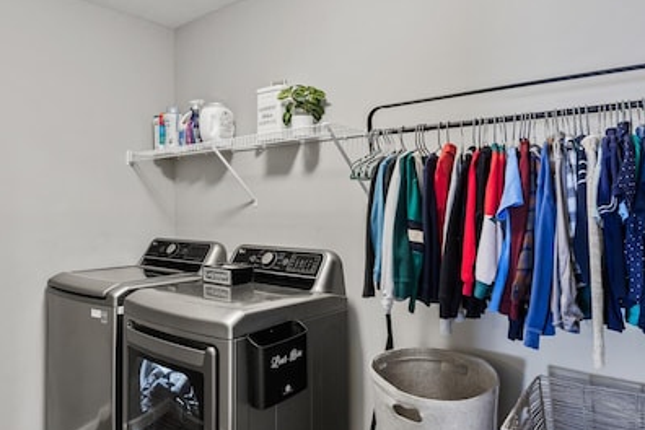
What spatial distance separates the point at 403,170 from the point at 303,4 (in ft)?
3.92

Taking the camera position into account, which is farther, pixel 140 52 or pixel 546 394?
pixel 140 52

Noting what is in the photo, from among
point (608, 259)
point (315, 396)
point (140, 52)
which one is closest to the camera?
point (608, 259)

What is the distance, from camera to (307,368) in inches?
75.1

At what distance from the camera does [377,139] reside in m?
2.15

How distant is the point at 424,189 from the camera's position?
1655 mm

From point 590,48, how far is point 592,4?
142mm

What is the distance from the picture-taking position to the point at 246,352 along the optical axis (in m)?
1.67

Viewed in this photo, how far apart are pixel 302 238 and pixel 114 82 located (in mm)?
1448

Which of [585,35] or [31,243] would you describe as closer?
[585,35]

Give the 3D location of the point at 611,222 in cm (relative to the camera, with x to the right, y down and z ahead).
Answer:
(74, 2, 132)

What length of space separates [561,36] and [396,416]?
1352 millimetres

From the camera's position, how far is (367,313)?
7.26 ft

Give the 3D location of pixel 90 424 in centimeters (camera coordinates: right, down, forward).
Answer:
(-101, 91, 220)

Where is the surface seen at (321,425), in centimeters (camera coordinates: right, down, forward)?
(-1, 82, 199)

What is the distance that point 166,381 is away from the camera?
1.85 m

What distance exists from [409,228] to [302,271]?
2.27 ft

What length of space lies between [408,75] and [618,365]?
1.28m

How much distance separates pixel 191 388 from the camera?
5.73ft

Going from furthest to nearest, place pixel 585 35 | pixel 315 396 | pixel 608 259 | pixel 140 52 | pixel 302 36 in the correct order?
pixel 140 52, pixel 302 36, pixel 315 396, pixel 585 35, pixel 608 259

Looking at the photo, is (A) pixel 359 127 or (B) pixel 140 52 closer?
(A) pixel 359 127

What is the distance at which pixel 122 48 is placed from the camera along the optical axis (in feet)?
9.41

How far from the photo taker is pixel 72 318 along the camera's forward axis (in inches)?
90.3
